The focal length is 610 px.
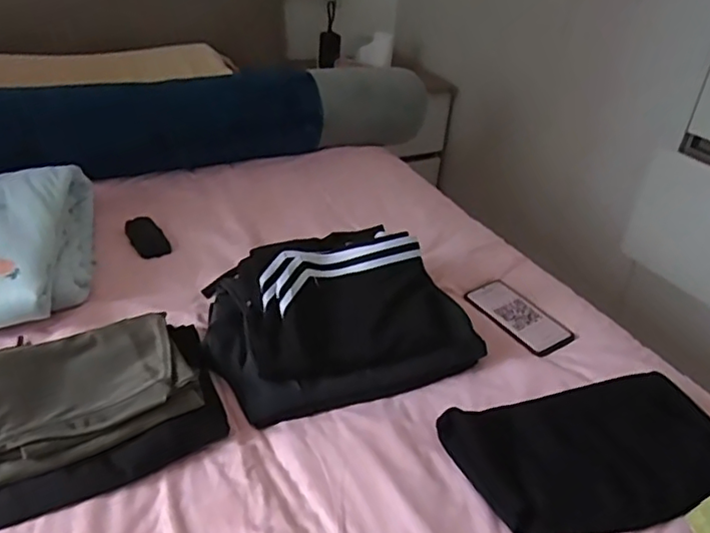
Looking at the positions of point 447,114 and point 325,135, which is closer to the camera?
point 325,135

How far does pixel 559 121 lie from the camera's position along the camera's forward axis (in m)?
1.77

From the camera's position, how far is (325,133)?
1375 mm

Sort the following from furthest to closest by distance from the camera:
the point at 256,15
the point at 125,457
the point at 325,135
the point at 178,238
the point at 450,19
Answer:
1. the point at 450,19
2. the point at 256,15
3. the point at 325,135
4. the point at 178,238
5. the point at 125,457

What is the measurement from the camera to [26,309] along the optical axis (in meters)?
0.77

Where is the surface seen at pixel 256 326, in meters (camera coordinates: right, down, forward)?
(-0.125, 0.076, 0.774)

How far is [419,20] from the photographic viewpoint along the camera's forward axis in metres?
2.14

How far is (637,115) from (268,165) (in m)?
0.93

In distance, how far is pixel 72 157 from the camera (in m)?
1.19

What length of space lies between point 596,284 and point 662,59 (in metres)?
0.58

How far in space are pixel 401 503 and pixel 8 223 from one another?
2.144 ft

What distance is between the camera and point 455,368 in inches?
31.09

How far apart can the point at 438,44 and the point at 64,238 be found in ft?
5.05

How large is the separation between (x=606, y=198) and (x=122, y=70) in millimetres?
1293

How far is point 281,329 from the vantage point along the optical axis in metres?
0.73

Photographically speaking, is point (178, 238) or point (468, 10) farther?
point (468, 10)

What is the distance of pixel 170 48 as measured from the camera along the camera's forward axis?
1624 mm

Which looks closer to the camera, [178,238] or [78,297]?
[78,297]

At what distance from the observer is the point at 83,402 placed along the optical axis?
0.67 meters

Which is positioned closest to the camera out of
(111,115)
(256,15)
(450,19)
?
(111,115)

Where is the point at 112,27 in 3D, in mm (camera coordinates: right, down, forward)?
(-614, -605, 1535)

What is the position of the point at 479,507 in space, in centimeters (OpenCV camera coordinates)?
(12.9, 25.0, 62.9)

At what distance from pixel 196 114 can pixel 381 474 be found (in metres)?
0.92
